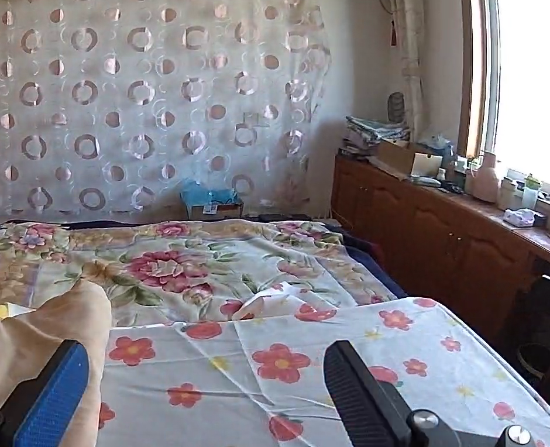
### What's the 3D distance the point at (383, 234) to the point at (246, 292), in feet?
About 4ft.

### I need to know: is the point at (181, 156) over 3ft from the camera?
Yes

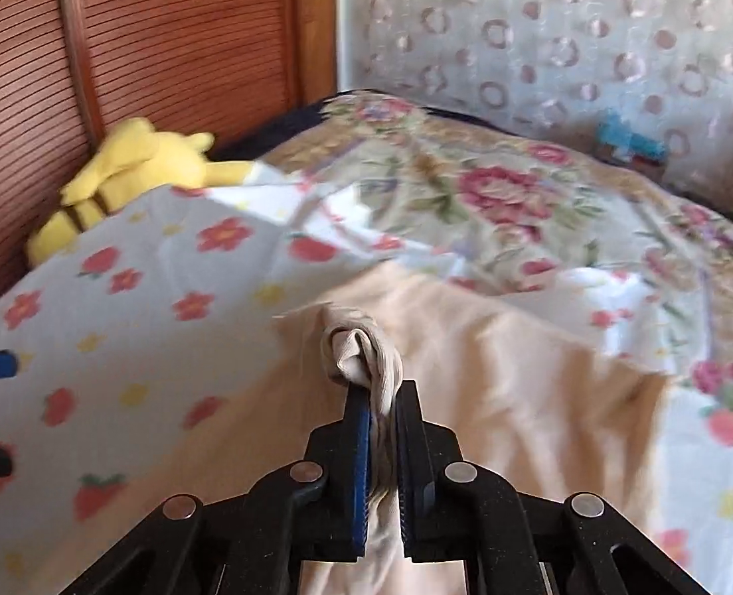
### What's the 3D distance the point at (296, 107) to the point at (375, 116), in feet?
About 1ft.

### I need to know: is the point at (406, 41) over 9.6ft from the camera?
No

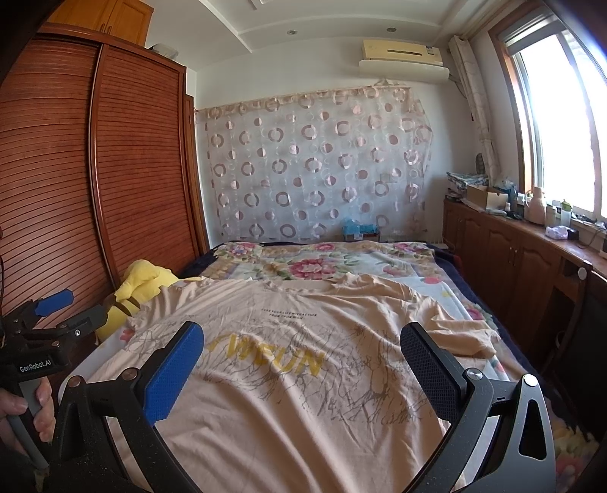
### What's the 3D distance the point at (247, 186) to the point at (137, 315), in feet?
About 6ft.

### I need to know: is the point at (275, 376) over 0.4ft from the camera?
Yes

